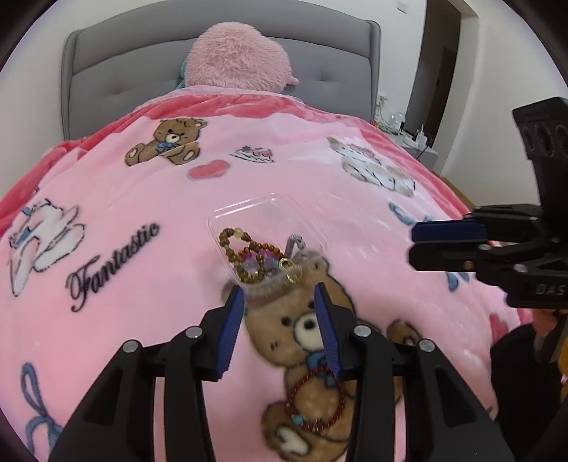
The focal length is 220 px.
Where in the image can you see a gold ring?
[291,270]

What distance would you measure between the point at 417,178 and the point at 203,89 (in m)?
0.69

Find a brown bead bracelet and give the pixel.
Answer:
(245, 256)

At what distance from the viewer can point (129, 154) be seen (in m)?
0.39

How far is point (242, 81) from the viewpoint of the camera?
608mm

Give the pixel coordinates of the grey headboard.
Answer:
[117,67]

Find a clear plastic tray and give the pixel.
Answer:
(269, 213)

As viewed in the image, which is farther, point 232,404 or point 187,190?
point 187,190

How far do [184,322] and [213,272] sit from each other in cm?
6.8

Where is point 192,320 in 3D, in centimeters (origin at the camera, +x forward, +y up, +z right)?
(19.5, -8.1, -8.8)

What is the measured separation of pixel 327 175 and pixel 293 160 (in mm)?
85

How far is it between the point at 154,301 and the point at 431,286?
348 millimetres

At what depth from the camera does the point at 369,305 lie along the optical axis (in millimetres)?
226

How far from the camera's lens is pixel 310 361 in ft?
0.59

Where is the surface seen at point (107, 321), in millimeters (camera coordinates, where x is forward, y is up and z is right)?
(165, -87, -185)

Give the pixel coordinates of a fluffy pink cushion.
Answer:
(238,57)

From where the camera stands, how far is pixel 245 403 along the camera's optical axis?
0.474 feet

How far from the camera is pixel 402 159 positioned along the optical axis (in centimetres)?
57.6

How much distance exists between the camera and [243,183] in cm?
35.6

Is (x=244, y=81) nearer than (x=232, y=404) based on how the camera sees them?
No

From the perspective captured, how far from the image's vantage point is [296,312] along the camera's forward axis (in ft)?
0.71

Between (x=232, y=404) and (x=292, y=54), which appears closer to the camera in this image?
(x=232, y=404)

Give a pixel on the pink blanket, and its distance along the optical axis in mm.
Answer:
[142,199], 295 mm
